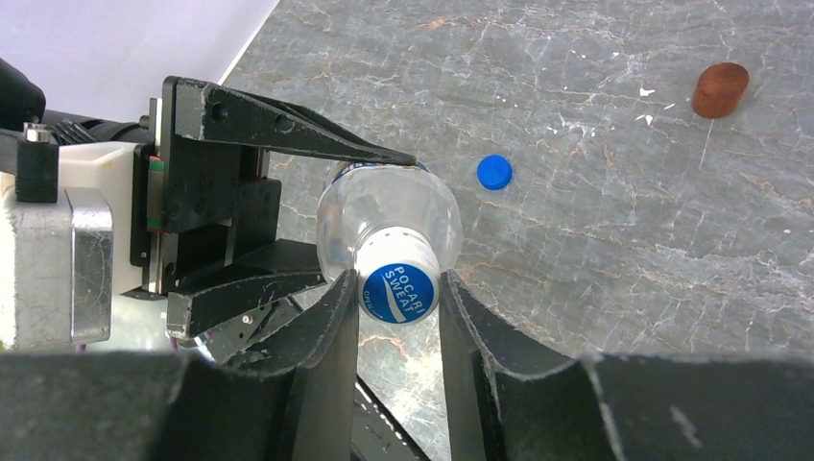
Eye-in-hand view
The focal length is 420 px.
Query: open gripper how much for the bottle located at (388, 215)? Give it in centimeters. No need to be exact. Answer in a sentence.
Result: Edge to edge, the bottle located at (388, 215) spans 7cm.
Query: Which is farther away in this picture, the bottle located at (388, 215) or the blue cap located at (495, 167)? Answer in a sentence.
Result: Out of the bottle located at (388, 215) and the blue cap located at (495, 167), the one further from the camera is the blue cap.
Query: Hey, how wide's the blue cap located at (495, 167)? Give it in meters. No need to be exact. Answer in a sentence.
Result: The physical width of the blue cap located at (495, 167) comes out to 0.03m.
